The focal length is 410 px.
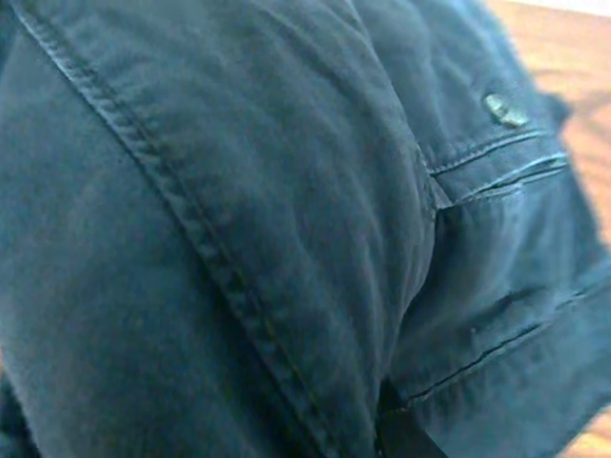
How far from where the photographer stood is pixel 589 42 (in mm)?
333

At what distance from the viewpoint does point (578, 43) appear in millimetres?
333

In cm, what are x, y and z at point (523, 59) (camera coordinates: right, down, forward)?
(18.0, -14.0, 32.9)

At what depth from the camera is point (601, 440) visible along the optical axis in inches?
9.97

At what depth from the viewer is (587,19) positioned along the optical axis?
0.339m

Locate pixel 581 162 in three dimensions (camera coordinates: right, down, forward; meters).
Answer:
(0.211, -0.051, 0.305)

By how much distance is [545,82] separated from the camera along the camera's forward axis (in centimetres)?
32.4

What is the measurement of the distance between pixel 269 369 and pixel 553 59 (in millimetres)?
366

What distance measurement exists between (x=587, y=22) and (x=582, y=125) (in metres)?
0.101

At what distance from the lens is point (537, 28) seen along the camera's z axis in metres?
0.337

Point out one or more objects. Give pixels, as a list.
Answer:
- navy cloth [298, 216]

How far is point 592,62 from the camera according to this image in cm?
32.8

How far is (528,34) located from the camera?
13.22 inches
